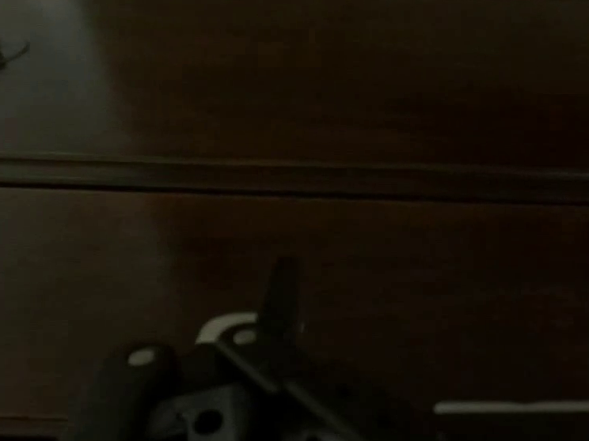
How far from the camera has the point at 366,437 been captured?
0.269 ft

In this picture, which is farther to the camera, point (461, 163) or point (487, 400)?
point (461, 163)

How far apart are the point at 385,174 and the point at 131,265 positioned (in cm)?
10.3

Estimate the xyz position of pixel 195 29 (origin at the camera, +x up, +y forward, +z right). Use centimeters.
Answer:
(10.3, 31.7, -5.3)

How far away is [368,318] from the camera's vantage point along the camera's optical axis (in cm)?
18.9

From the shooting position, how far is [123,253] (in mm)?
213

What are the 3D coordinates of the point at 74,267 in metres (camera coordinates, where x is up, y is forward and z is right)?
(-0.016, 0.210, -0.075)

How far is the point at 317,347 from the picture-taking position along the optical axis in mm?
183

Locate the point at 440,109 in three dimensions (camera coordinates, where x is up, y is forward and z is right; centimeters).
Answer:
(5.1, 26.1, 6.7)

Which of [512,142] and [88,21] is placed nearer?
[512,142]

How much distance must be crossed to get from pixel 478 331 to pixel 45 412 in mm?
131

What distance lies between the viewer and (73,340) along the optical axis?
0.623 ft

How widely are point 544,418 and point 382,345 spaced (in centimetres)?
9.1

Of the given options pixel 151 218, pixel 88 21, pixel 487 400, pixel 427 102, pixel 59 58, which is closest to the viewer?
pixel 487 400

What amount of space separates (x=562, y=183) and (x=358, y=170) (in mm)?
83

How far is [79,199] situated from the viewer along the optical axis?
9.16 inches

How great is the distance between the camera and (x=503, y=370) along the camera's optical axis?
0.174m

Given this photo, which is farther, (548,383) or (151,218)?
(151,218)

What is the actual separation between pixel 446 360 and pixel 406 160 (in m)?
0.092

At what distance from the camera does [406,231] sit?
21.3cm

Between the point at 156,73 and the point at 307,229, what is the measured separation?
12.7 cm

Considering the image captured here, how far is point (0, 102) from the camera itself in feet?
0.910

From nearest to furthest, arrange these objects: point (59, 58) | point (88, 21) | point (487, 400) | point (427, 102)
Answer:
point (487, 400), point (427, 102), point (59, 58), point (88, 21)
